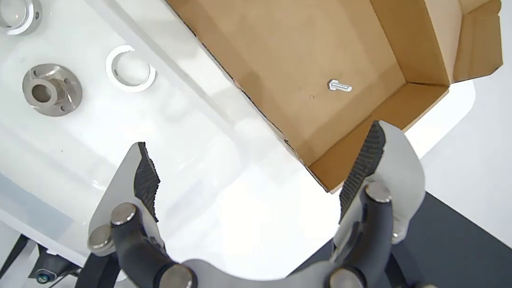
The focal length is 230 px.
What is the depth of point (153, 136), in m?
0.280
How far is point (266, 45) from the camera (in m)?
0.274
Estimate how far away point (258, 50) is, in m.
0.273
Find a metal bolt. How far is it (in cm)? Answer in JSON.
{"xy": [334, 86], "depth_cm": 30.4}
